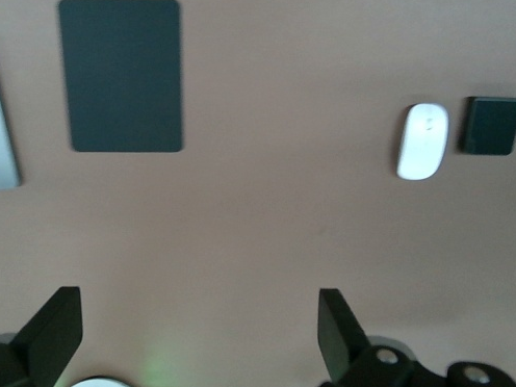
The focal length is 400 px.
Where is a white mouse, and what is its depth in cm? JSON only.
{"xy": [426, 127], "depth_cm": 56.4}
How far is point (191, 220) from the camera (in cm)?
61.9
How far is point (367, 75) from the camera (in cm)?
56.5
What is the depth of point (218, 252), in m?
0.635
